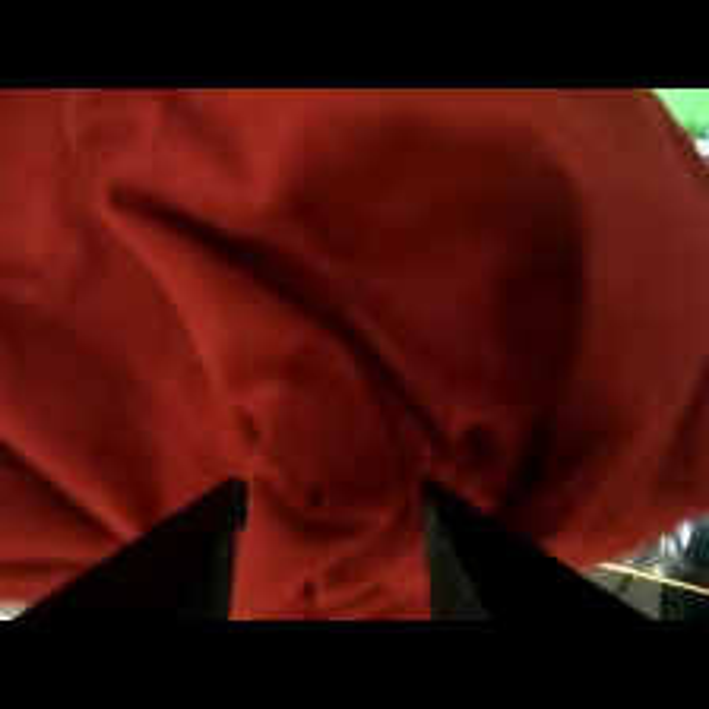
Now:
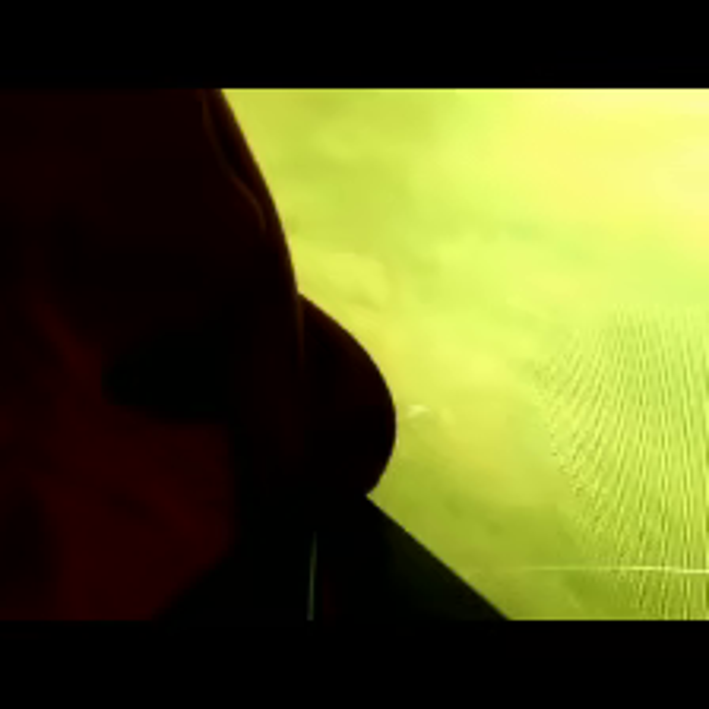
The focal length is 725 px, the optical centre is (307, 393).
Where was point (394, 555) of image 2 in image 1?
on the gripper
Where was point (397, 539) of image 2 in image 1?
on the gripper
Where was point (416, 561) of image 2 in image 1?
on the gripper
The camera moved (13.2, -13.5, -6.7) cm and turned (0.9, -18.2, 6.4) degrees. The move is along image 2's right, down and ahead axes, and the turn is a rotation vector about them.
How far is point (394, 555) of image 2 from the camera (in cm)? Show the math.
In image 1: it moves with the camera, so can't triangulate
Depth ≈ 11.9 cm
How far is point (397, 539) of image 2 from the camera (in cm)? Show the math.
In image 1: it moves with the camera, so can't triangulate
Depth ≈ 12.5 cm
